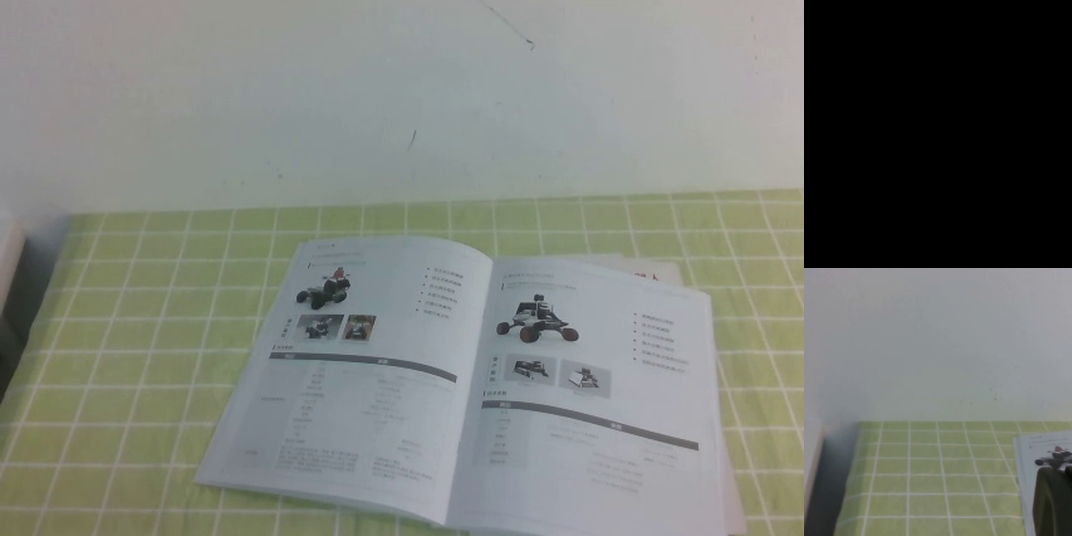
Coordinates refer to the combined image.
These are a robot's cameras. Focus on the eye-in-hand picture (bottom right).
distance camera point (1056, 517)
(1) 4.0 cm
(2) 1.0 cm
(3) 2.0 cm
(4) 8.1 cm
4
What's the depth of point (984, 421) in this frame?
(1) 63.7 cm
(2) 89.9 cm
1
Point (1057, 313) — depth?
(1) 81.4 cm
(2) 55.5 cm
2
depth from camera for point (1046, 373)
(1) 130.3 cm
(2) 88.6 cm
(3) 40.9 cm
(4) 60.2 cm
4
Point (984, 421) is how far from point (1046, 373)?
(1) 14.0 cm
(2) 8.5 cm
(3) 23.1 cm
1
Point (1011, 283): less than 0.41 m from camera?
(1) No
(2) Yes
1
